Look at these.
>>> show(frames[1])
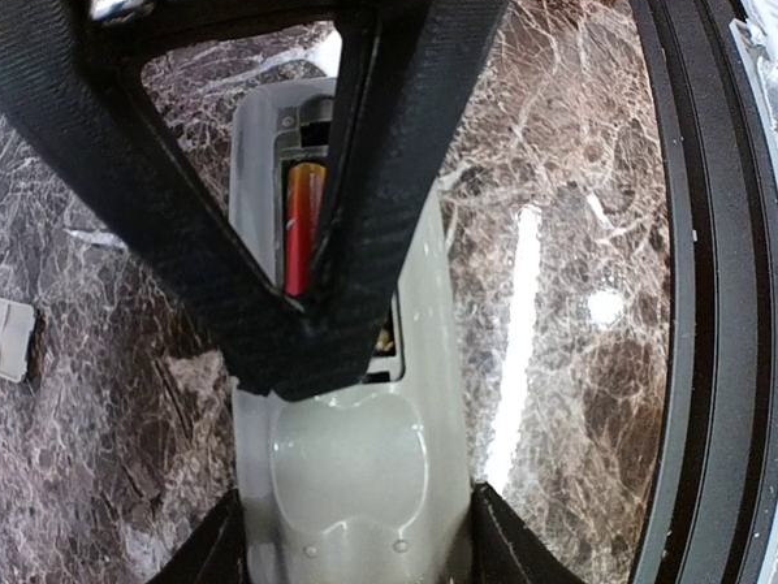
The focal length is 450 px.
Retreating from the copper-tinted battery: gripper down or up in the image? down
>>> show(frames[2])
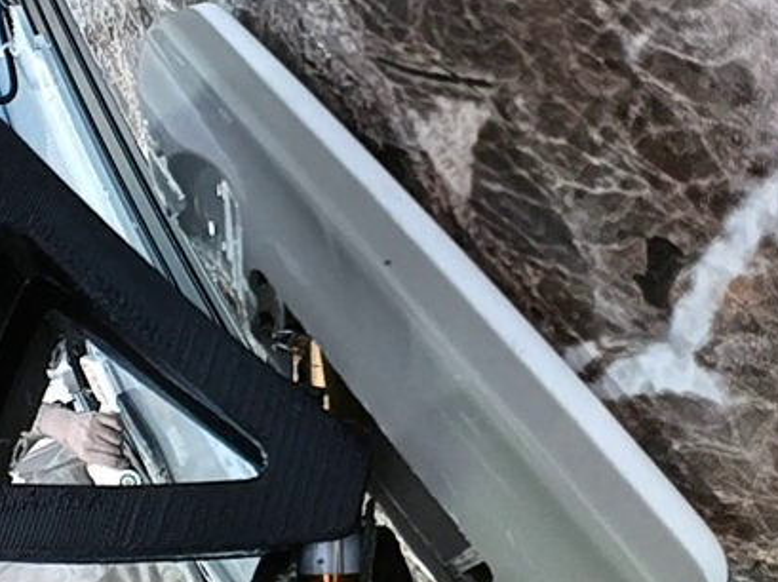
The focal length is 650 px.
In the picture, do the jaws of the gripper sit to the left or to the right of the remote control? left
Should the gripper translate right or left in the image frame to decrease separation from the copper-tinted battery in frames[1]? left
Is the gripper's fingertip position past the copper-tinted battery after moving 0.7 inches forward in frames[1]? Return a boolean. false
